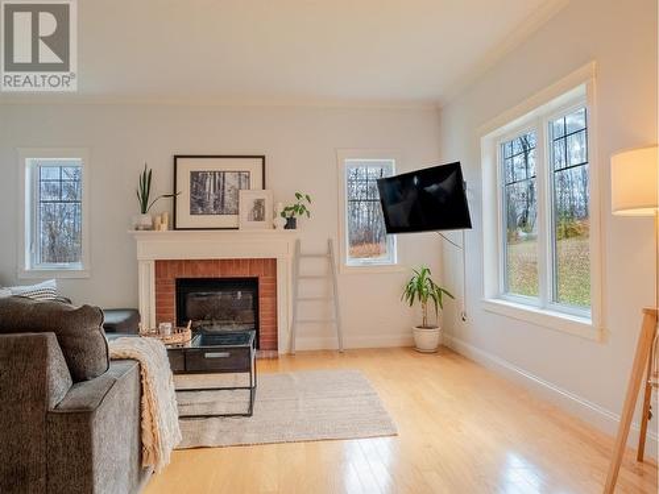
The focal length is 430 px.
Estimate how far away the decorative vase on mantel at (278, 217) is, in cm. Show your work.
Edge pixels: (280, 202), (278, 229)
Real span ≈ 28.7 cm
Span in the image = √((280 - 278)² + (229 - 202)²) = 27 px
Depth = focal length × real span / span in the image = 430 × 28.7 / 27 = 457.1 cm
